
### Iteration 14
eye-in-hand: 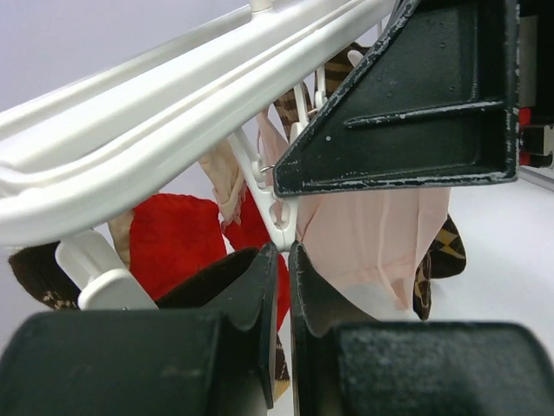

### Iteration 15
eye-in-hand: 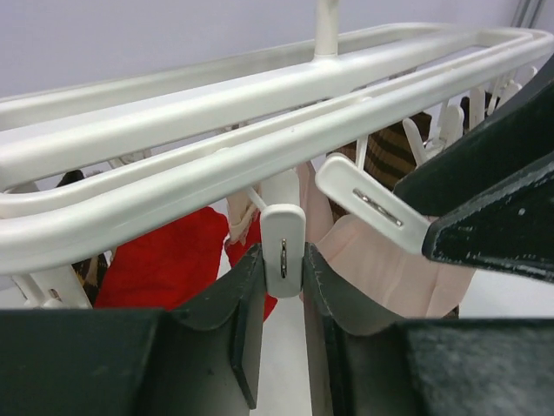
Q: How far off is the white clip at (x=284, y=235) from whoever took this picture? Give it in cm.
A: 12.4 cm.
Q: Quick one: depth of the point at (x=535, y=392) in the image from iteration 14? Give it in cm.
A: 3.1 cm.
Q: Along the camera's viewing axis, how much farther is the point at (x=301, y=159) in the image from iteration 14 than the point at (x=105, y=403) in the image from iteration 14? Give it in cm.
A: 9.7 cm.
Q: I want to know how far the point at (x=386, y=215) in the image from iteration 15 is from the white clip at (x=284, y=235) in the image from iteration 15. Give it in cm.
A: 4.3 cm.
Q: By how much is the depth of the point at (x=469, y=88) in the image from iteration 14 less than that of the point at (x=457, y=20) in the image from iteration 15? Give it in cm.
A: 51.0 cm.
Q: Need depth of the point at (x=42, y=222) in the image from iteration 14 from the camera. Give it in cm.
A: 8.1 cm.
